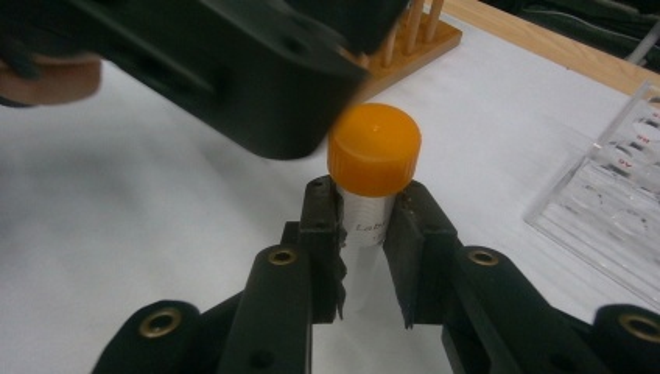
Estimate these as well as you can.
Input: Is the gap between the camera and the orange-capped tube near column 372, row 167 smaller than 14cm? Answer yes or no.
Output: yes
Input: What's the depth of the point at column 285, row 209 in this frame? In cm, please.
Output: 23
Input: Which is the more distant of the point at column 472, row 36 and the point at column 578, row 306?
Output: point at column 472, row 36
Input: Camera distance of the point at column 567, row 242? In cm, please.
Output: 21
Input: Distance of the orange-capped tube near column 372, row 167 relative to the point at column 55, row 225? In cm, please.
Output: 25
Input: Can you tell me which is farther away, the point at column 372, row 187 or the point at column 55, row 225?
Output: point at column 55, row 225
